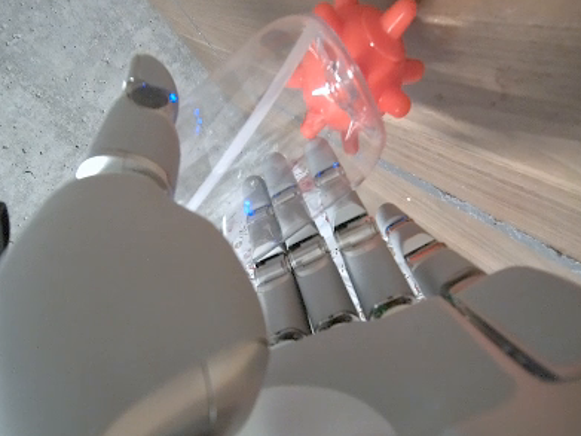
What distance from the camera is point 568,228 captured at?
18.9 centimetres

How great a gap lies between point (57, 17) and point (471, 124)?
71.6cm

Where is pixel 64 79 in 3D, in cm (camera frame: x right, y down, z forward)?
(-43.7, -24.3, 63.3)

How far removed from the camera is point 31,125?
634mm

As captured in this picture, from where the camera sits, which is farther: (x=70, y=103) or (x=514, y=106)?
(x=70, y=103)

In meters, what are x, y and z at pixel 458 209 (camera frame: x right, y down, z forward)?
(0.136, -0.006, 0.281)

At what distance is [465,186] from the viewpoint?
243 mm

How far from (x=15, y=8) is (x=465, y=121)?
0.732 metres

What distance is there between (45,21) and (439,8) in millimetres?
708

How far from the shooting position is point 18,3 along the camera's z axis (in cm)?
56.4

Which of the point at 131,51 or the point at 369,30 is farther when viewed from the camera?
the point at 131,51

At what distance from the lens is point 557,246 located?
0.688 ft

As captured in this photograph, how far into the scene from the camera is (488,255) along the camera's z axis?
0.306m

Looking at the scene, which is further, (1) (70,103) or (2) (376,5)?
(1) (70,103)

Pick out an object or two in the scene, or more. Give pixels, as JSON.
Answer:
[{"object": "clear plastic dispenser bottle", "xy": [280, 95]}]

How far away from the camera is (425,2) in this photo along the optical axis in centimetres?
14.9

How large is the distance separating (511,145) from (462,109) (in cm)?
2.9

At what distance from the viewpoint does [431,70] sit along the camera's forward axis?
17.9 centimetres
